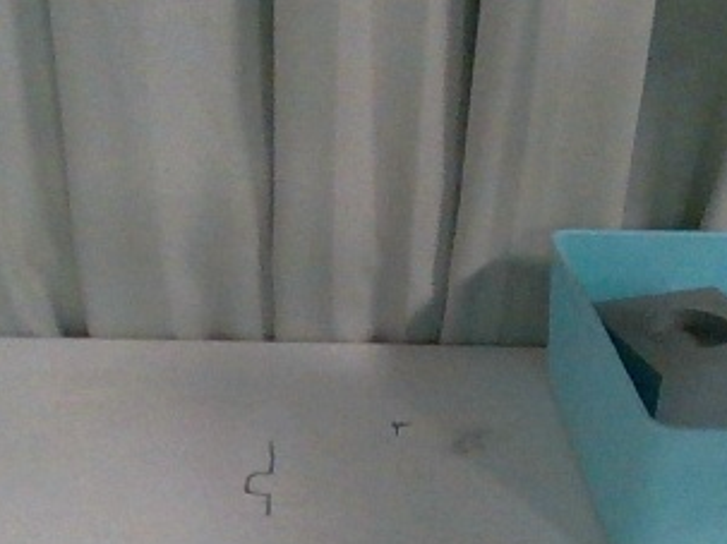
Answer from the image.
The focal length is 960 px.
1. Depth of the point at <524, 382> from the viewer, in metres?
0.648
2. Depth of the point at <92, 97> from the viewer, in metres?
0.595
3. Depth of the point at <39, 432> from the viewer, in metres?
0.579
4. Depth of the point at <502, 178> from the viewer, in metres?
0.625
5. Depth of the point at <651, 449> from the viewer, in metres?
0.430
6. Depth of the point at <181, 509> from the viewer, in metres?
0.519
